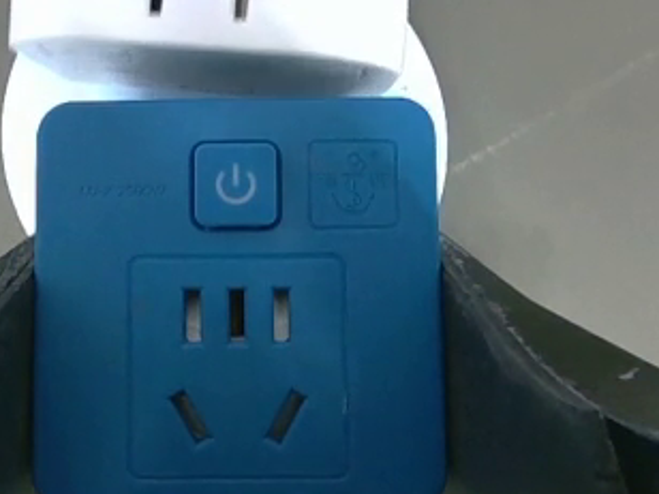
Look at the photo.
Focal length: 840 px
In this image, the depth of the surface at [264, 413] is roughly 0.120 metres.
In this photo, of the surface at [296, 131] and the surface at [495, 144], the one closer to the camera is the surface at [296, 131].
The scene depth at the surface at [437, 7] is 0.200 metres.
The actual distance between the surface at [281, 294] and the surface at [264, 413] is close to 0.017 metres.
The surface at [281, 294] lies at roughly 0.121 metres from the camera.
The estimated depth of the surface at [296, 180] from the camera is 0.120 metres.
